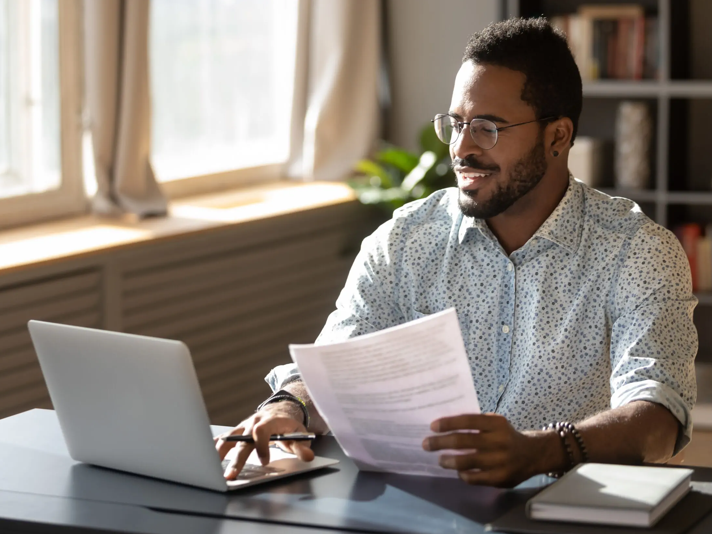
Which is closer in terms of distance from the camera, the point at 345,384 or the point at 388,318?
the point at 345,384

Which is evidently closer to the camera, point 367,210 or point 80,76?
point 80,76

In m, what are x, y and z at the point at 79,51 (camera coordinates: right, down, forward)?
(-0.83, -0.65, 3.46)

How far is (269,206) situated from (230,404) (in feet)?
2.30

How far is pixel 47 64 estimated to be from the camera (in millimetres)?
3417

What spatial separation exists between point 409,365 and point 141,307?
2091 mm

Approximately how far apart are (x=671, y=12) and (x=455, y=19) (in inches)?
36.2

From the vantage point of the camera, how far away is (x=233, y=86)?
4.34m

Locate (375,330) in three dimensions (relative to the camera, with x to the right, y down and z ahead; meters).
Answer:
(0.03, 0.11, 2.01)

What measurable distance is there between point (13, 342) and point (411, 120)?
7.44 ft

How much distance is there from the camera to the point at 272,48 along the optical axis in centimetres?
456

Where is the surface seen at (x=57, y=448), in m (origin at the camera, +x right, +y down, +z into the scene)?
(-0.43, 0.26, 1.68)

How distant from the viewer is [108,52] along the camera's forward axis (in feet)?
11.1

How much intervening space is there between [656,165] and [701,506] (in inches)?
117

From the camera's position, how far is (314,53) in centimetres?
455

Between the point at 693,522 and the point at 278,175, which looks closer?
the point at 693,522

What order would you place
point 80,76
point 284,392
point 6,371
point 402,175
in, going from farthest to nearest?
point 402,175
point 80,76
point 6,371
point 284,392

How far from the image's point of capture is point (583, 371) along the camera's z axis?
189 cm

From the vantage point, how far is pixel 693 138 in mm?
4250

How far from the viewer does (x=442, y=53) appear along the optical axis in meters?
4.62

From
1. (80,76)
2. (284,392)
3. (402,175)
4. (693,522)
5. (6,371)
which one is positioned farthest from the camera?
(402,175)

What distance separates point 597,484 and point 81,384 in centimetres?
68

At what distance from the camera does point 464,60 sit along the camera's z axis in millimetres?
1955
